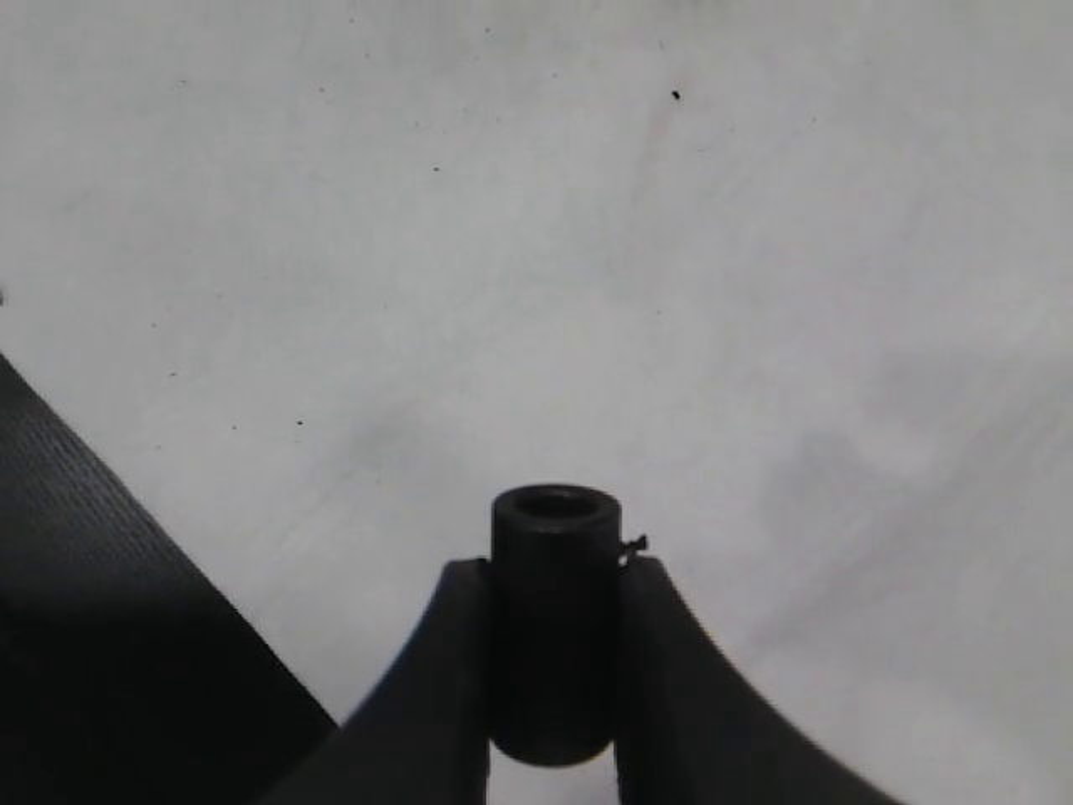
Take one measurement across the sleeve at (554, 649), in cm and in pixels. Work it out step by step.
True size: about 3.6 cm
Endpoints: (551, 767), (560, 485)
Size in pixels = sqrt((560 - 551)^2 + (767 - 485)^2) = 282 px
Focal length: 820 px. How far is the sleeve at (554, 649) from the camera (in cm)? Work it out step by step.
Depth = focal length * true size / size in pixels = 820 * 3.6 / 282 = 10.5 cm
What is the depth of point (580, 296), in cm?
31.5
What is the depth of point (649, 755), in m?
0.081
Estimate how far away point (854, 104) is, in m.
0.321
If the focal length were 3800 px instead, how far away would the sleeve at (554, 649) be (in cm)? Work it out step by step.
Depth = focal length * true size / size in pixels = 3800 * 3.6 / 282 = 48.5 cm
